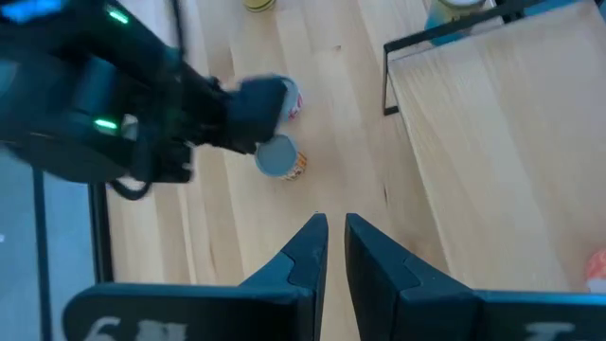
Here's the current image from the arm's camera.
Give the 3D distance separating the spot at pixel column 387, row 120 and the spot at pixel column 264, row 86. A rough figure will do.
257 millimeters
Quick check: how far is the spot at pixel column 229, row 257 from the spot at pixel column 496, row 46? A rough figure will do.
447 millimeters
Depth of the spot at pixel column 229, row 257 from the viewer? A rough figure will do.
488 millimeters
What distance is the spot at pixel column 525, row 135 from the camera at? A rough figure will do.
285 millimeters
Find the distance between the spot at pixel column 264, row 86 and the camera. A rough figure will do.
267 millimeters
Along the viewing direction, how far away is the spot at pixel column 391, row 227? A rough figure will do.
441 millimeters
